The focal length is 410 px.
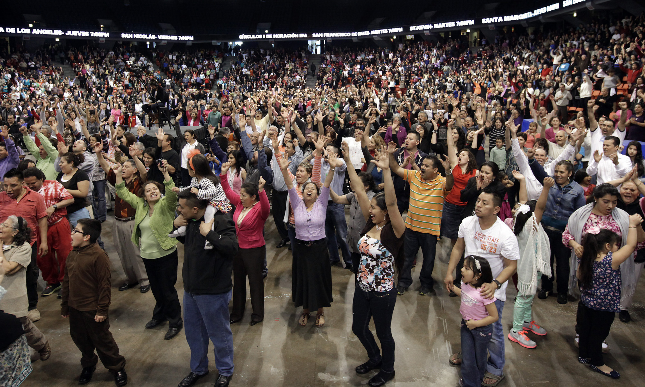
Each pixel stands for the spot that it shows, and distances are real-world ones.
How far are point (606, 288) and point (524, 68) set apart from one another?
51.6 ft

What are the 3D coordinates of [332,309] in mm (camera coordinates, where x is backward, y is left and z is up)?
(-4746, -118, -1337)

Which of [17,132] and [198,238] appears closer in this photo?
[198,238]

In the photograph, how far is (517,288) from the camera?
395cm

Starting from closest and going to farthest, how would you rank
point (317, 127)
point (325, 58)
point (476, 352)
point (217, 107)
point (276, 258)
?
1. point (476, 352)
2. point (276, 258)
3. point (317, 127)
4. point (217, 107)
5. point (325, 58)

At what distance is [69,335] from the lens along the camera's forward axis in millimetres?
4402

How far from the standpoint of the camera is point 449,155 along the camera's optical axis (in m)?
5.51

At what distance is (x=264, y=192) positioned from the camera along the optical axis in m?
4.12

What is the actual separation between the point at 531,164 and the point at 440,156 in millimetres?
2965

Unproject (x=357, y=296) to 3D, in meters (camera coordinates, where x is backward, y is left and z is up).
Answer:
(-3.38, -0.28, -0.84)

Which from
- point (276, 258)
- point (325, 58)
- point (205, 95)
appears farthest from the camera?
point (325, 58)

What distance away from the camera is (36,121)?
36.0 feet

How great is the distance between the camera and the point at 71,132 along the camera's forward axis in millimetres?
9312

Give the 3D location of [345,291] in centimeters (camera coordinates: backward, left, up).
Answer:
(-516, -28, -122)

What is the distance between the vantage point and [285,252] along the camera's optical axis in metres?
6.40

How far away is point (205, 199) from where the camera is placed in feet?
10.8

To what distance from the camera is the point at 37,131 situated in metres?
6.24

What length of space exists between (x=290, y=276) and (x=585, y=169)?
4814 mm

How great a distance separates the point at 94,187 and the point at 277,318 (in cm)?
486

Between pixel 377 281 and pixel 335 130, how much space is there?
271 inches

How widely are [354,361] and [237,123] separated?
7.39 meters

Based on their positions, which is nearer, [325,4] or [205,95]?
[205,95]

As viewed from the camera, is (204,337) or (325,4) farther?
(325,4)
